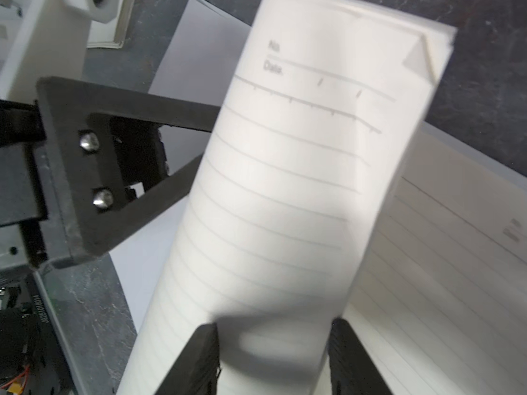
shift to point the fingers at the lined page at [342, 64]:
right 1.7 centimetres; up 7.3 centimetres
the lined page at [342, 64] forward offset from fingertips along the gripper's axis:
2.4 centimetres
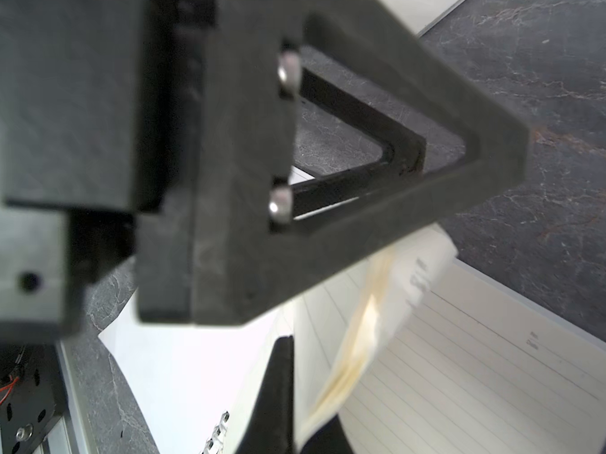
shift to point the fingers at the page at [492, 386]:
right 10.2 centimetres; down 6.7 centimetres
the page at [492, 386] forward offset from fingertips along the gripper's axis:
3.7 centimetres
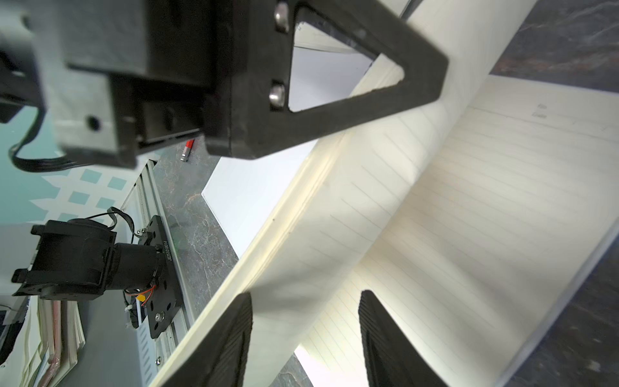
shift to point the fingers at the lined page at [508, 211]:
right 12.7 centimetres; up 1.4 centimetres
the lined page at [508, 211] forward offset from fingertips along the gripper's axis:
5.4 centimetres
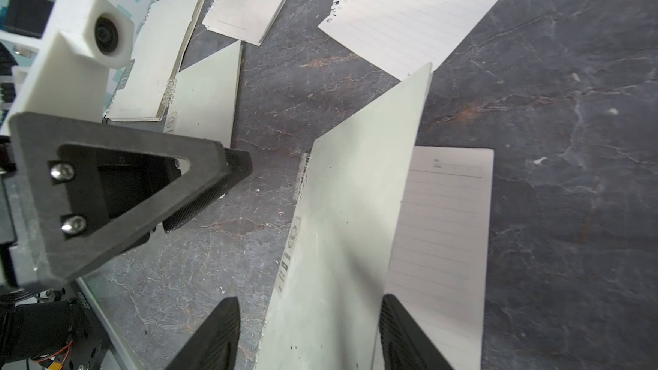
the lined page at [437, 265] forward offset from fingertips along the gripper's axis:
7.4 centimetres
